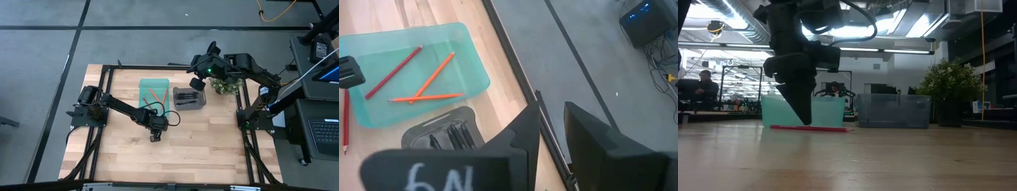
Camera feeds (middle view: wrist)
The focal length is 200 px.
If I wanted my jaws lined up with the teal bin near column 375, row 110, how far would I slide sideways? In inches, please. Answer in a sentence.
The left/right displacement of the teal bin near column 375, row 110 relative to the tool tip is 13.1 inches left.

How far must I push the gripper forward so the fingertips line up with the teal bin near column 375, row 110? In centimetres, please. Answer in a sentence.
The remaining forward travel before the fingers are even with the teal bin near column 375, row 110 is 25.4 centimetres.

